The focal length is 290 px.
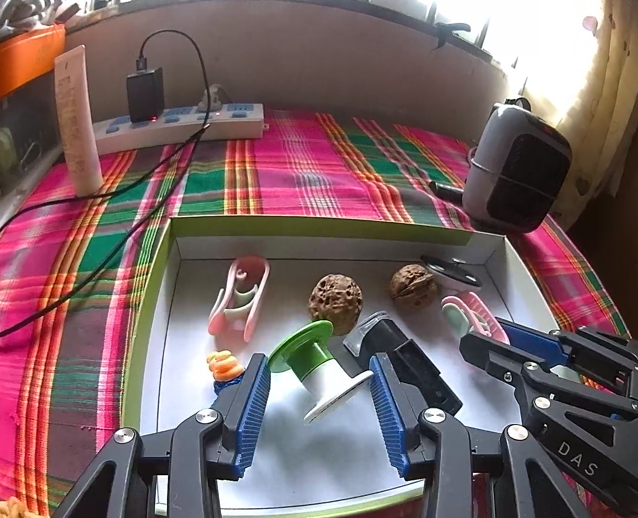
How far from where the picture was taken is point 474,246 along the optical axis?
0.201 metres

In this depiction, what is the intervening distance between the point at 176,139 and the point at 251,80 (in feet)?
0.651

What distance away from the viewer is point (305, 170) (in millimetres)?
276

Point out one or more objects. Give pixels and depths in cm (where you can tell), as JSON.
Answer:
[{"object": "spool", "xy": [315, 367], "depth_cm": 10.5}, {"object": "power strip", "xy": [180, 125], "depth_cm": 28.0}, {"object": "upright tube", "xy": [77, 121]}, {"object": "white tray", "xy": [319, 227], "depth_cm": 17.0}]

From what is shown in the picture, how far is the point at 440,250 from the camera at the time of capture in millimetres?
198

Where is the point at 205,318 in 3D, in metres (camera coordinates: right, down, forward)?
(-0.062, 0.031, 0.145)

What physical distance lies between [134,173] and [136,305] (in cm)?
17.3

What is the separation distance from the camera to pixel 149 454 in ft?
0.184

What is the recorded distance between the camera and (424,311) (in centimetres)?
17.3

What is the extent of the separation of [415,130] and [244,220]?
43.8cm

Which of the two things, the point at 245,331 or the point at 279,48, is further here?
the point at 279,48

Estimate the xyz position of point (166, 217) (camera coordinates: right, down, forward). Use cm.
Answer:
(-11.7, -3.4, 19.8)

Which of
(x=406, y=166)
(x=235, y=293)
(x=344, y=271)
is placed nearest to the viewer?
(x=235, y=293)

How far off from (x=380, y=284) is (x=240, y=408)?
0.416ft

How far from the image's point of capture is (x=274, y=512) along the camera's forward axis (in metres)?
0.084

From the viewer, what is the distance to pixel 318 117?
409 mm

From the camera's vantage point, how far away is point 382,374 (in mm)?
98

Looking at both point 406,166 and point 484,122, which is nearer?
point 406,166
